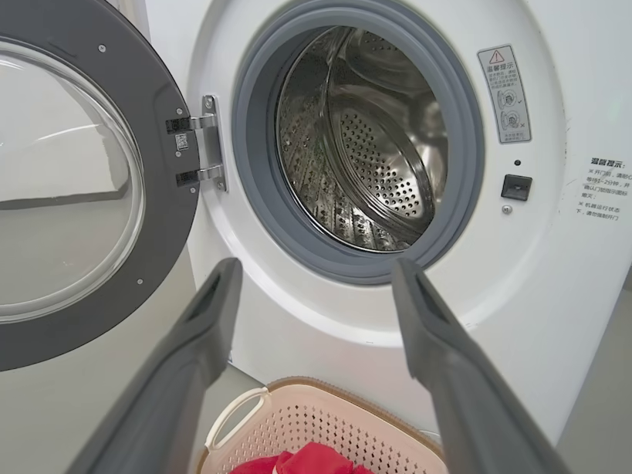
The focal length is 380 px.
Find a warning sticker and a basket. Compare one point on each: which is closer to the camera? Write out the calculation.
Warning sticker: pixel (498, 62), depth ≈ 30.6 cm
Basket: pixel (302, 414), depth ≈ 53.6 cm
Depths: 30.6 < 53.6
Answer: warning sticker
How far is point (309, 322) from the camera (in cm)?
53.1
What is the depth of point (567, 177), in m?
0.290
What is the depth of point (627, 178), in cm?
26.7
